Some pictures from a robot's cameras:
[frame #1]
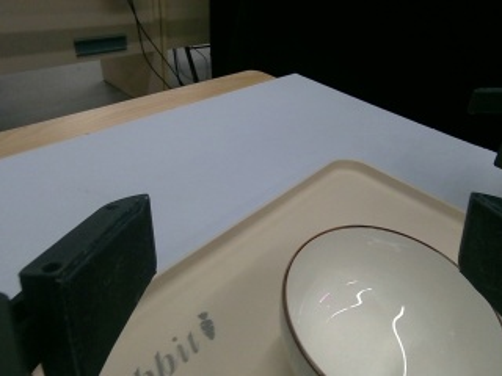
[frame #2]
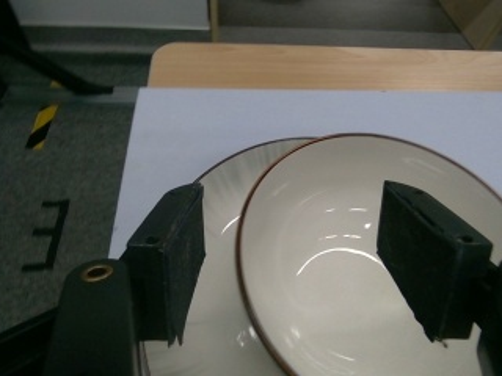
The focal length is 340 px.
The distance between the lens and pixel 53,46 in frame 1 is 1221 millimetres.
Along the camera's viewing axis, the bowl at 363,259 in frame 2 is 192 millimetres out.
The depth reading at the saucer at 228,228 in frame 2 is 194 millimetres.
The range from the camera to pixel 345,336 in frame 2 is 169 millimetres.
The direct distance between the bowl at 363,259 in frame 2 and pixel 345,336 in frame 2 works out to 44 millimetres.
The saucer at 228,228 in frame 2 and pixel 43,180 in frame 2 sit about 1125 millimetres from each other.
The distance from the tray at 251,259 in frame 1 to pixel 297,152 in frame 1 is 180 millimetres.
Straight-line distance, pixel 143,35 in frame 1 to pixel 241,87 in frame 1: 1018 millimetres.
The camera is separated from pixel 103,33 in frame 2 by 1352 millimetres.
